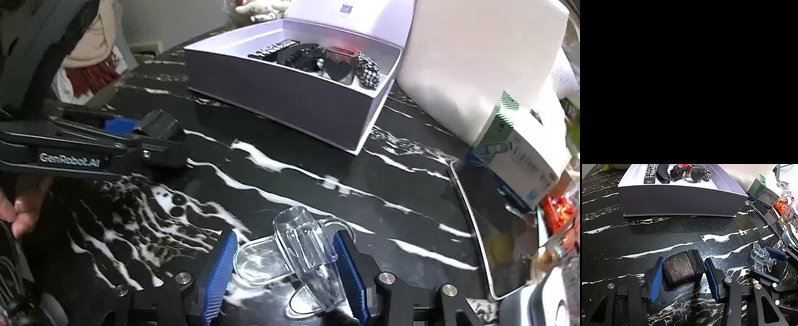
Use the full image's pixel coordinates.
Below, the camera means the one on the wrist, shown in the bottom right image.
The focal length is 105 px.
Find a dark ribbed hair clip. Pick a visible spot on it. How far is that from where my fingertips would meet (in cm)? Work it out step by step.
Where the fingertips would meet: at (683, 260), depth ~ 13.1 cm
Dark ribbed hair clip: at (683, 269), depth ~ 8.7 cm
Forward = object depth - fingertip depth = 8.7 - 13.1 = -4.4 cm
Right of the fingertips ~ 0.0 cm
Down from the fingertips ~ -0.3 cm
Straight-line distance = sqrt(forward**2 + right**2 + down**2) = sqrt((-4.4)**2 + 0.0**2 + (-0.3)**2) = 4.4 cm
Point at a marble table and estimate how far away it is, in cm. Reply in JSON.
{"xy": [599, 247], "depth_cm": 11.7}
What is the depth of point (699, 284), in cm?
12.0
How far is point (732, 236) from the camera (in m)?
0.17
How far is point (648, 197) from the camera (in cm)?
13.7
